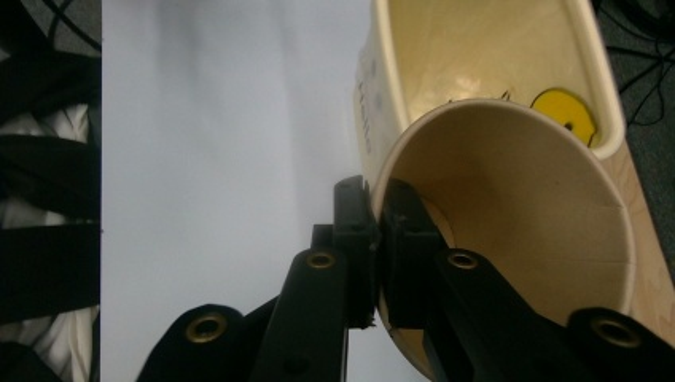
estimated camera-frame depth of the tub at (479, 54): 13 in
